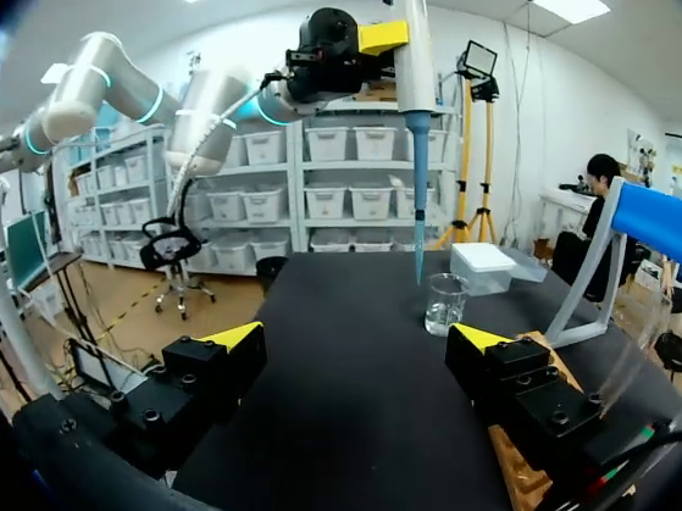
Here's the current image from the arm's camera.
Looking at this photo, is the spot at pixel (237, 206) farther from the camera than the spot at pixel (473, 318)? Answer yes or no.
Yes

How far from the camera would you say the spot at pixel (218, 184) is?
7.2 ft

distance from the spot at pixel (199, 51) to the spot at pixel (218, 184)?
5.1 ft

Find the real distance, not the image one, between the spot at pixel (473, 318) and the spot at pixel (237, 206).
5.9 ft

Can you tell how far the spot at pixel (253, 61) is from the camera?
6.0 ft

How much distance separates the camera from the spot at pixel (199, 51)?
5.8 ft

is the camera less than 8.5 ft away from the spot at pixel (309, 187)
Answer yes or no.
Yes

